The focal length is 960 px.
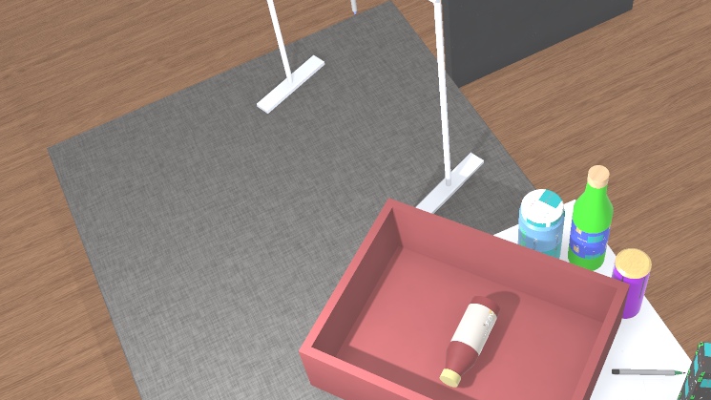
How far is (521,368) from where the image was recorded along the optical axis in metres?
1.487

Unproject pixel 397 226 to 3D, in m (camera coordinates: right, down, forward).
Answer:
(0.070, 0.044, 1.590)

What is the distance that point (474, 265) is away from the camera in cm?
156.9

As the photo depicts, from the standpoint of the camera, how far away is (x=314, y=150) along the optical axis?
5.862ft

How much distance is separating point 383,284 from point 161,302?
0.379 meters

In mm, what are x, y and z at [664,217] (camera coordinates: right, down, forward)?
(777, 43, 2412)

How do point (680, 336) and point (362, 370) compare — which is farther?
point (680, 336)

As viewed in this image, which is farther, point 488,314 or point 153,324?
point 153,324

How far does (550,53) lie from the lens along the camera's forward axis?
109.02 inches

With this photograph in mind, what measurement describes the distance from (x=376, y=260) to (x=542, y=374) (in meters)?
0.318

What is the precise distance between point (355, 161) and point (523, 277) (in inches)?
15.98

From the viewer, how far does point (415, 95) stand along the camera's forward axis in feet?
6.018

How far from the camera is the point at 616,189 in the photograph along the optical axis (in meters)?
2.476

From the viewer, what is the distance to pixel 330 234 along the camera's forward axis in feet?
5.495

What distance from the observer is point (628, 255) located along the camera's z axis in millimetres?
1430

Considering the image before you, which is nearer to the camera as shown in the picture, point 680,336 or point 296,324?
point 296,324

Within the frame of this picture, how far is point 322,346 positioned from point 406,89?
1.968 ft
